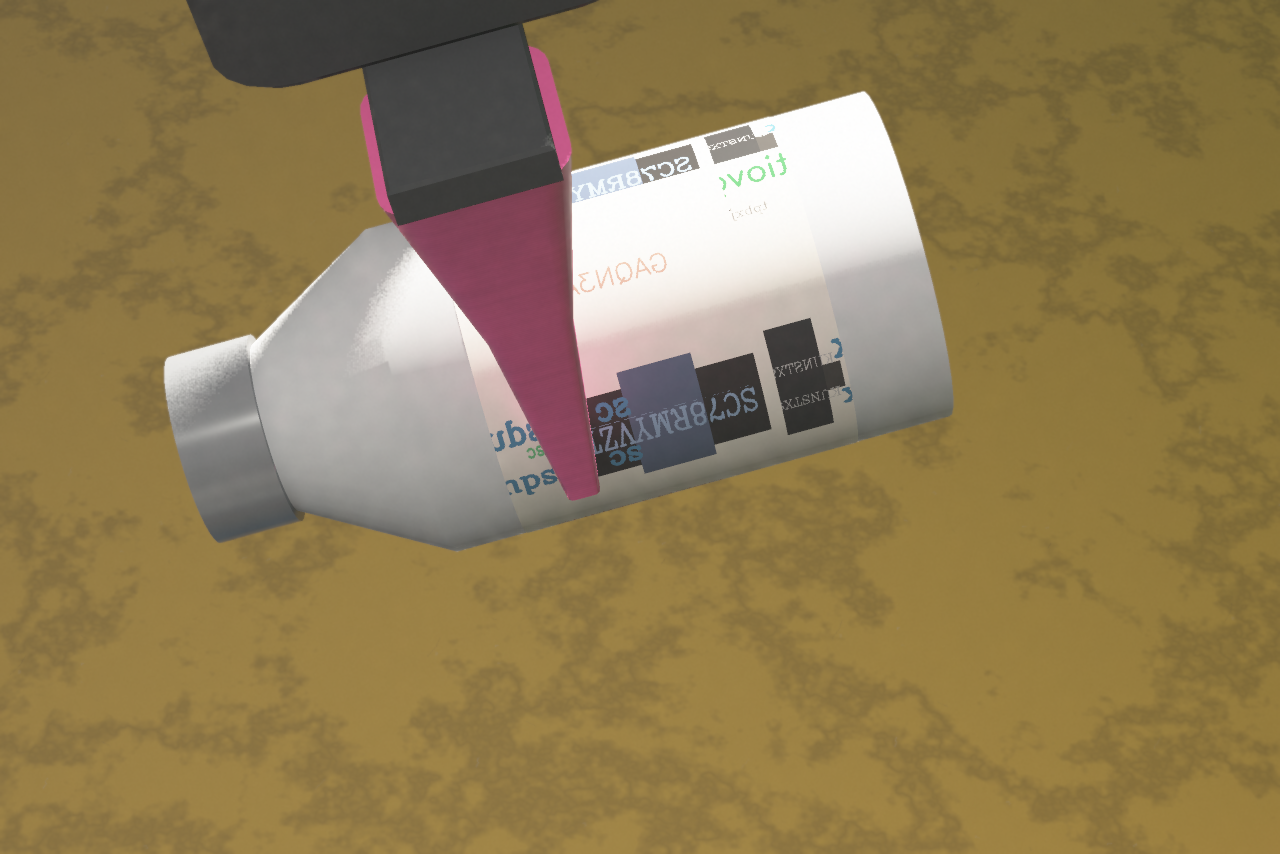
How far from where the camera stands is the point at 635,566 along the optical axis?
6.344ft

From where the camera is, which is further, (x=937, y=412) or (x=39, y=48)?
(x=39, y=48)

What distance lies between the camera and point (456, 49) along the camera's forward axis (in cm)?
31.8

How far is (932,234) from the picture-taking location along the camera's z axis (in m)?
2.214

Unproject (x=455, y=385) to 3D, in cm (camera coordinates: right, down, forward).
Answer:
(-2.7, -0.6, 37.9)

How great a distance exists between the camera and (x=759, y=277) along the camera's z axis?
37.9cm

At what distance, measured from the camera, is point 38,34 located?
92.59 inches

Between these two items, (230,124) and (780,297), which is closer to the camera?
(780,297)

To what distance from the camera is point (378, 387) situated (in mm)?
380

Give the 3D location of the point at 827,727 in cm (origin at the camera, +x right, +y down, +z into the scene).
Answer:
(13.2, 21.1, 183.5)

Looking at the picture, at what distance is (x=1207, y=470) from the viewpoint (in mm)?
2031

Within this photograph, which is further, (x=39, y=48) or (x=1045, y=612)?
(x=39, y=48)

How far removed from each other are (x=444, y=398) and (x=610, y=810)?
4.666 feet

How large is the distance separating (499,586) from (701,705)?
181 mm

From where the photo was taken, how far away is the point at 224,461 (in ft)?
1.281

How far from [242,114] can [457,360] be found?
6.400 feet
